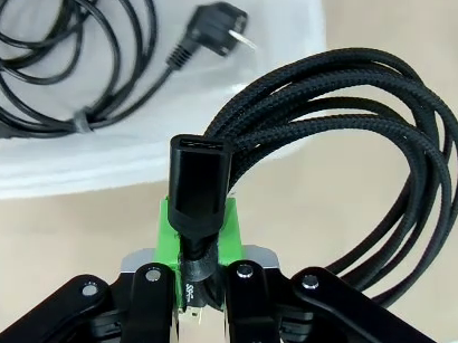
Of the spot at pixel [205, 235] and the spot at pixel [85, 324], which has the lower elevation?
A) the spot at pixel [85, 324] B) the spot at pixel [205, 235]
B) the spot at pixel [205, 235]
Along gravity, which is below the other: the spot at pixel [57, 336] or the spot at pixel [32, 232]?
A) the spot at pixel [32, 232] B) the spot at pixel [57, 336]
A) the spot at pixel [32, 232]
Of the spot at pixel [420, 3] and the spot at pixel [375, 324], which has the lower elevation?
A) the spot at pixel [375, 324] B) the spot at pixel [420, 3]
B) the spot at pixel [420, 3]
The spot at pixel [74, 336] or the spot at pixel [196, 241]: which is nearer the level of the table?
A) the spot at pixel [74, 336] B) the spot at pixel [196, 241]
B) the spot at pixel [196, 241]
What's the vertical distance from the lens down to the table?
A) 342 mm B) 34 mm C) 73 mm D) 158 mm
A) 342 mm
